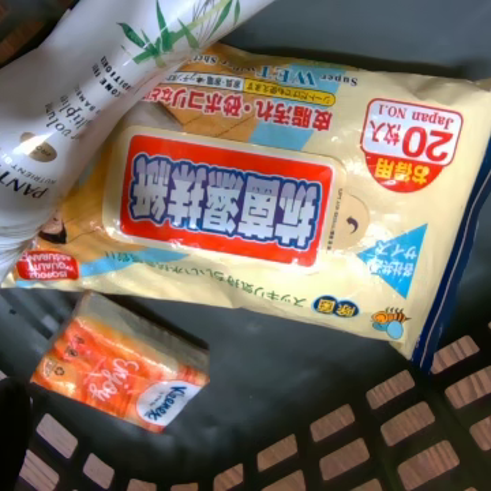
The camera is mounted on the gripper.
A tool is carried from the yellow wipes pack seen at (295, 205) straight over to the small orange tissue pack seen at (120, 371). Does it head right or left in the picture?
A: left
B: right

A: left

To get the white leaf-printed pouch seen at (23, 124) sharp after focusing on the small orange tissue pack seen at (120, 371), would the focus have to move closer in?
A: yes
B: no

A: yes

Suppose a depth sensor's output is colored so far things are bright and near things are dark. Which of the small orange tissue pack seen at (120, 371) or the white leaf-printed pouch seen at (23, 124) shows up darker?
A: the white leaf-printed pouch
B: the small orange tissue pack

A: the white leaf-printed pouch

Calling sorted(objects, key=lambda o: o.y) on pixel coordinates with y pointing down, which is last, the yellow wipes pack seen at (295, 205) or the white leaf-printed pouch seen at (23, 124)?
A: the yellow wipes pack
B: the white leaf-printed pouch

A: the yellow wipes pack

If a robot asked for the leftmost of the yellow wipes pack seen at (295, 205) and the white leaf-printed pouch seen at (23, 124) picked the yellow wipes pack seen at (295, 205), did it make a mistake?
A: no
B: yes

B: yes

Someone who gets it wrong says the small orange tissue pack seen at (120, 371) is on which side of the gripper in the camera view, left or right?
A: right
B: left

A: right

